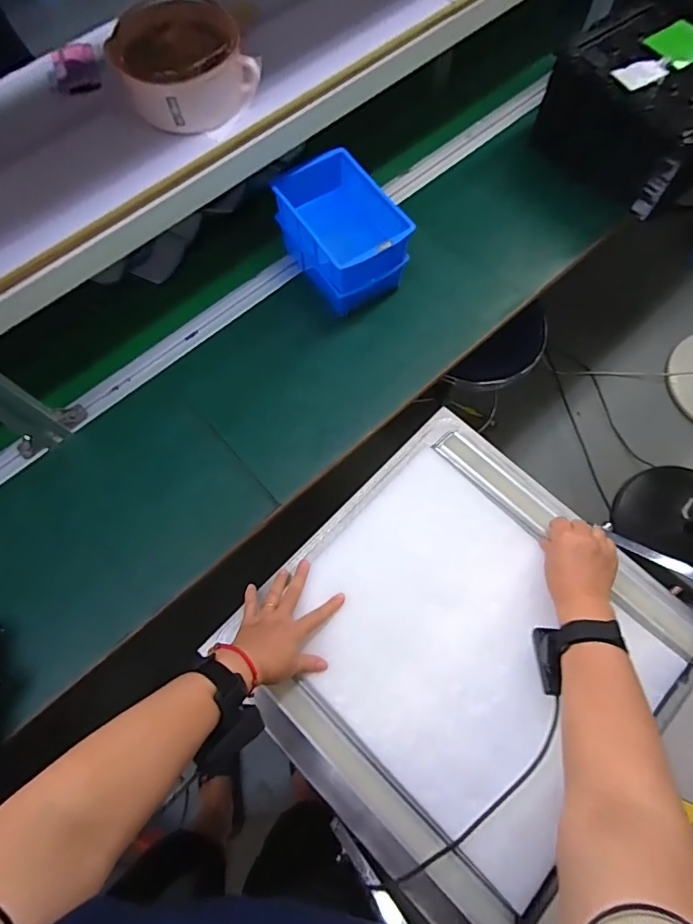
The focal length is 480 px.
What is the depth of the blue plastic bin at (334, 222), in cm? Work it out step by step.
Endpoints: (295, 169), (392, 291)
Actual size ~ 23.4 cm
Size in pixels = sqrt((392 - 295)**2 + (291 - 169)**2) = 156 px
Distance = focal length * actual size / size in pixels = 480 * 23.4 / 156 = 72.0 cm
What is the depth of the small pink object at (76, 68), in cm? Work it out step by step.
Endpoints: (75, 42), (75, 95)
Actual size ~ 7.0 cm
Size in pixels = 95 - 42 = 53 px
Distance = focal length * actual size / size in pixels = 480 * 7.0 / 53 = 63.4 cm
